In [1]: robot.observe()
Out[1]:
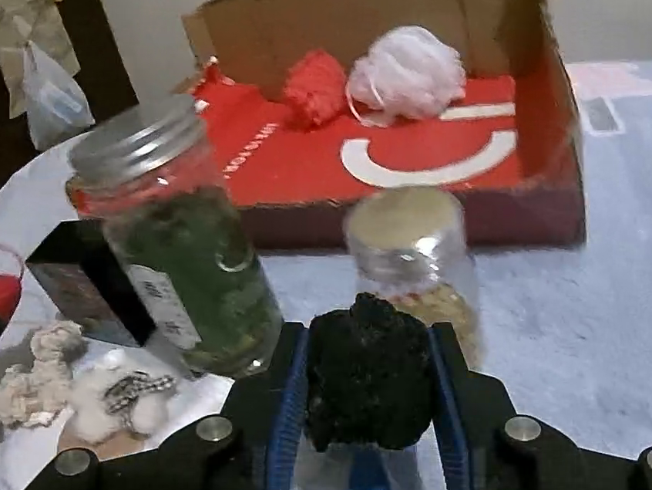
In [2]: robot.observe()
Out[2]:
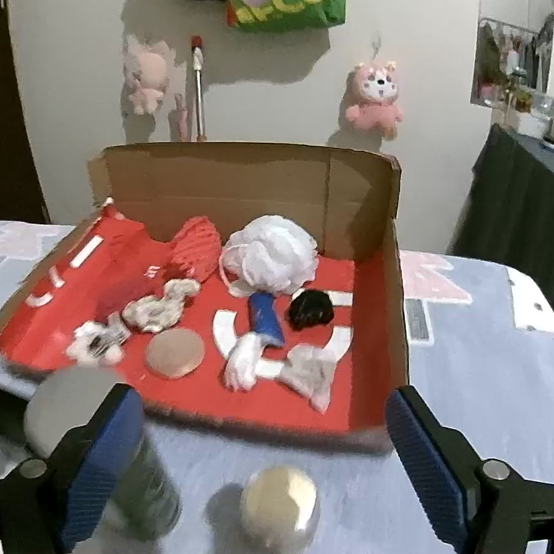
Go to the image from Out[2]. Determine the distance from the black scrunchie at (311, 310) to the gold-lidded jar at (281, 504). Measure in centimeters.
about 20.9 centimeters
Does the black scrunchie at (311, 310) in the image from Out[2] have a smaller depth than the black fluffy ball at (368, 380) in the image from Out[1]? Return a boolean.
false
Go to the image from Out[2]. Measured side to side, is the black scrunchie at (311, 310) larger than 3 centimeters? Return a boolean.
true
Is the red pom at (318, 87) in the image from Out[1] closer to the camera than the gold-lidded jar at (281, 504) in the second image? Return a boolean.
false
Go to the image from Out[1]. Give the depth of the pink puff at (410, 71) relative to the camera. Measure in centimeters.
about 37.4 centimeters
